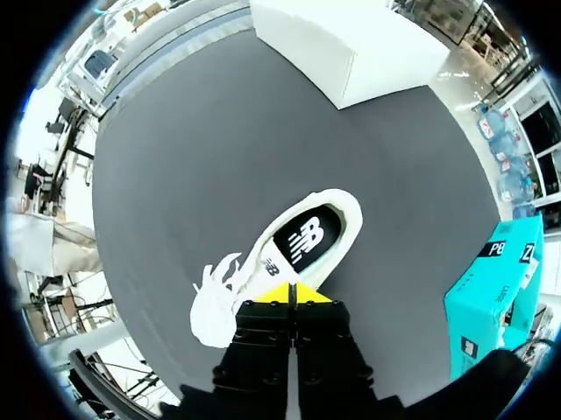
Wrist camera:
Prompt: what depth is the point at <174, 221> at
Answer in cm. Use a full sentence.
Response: The point at <174, 221> has a depth from the camera of 27.1cm.

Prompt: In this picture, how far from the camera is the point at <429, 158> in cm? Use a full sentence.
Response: The photo places the point at <429, 158> at a depth of 26.9cm.

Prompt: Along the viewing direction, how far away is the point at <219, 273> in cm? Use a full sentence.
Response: From where the picture was taken, the point at <219, 273> is about 25.0cm away.

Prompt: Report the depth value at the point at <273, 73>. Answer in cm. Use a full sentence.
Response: Seen from the camera, the point at <273, 73> lies at a depth of 30.2cm.

